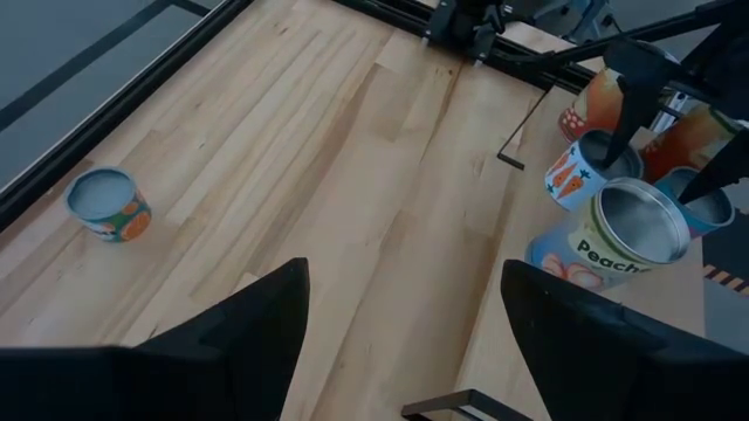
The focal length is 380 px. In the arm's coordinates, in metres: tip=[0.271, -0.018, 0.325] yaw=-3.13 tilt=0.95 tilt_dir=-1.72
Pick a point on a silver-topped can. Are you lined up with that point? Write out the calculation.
Silver-topped can: at (623, 237)
Spot straight below the gripper: (316, 409)
Error right in the image ≈ 0.185 m
Error up in the image ≈ 0.086 m
Image right, in the arm's axes = (cos(yaw), sin(yaw)) = (cos(-3.13), sin(-3.13)) = (-1.000, -0.012)
Image up, in the arm's axes = (-sin(yaw), cos(yaw)) = (0.012, -1.000)
Move = error right × image right + error up × image up = 0.185 × (-1.000, -0.012) + 0.086 × (0.012, -1.000) = (-0.184, -0.088) m
New position = tip + move = (0.271, -0.018) + (-0.184, -0.088) = (0.087, -0.106) m
Length of the move = √((-0.184)² + (-0.088)²) = 0.204 m
Lined up (within 0.02 m)? 0.204 ≥ 0.02, so no
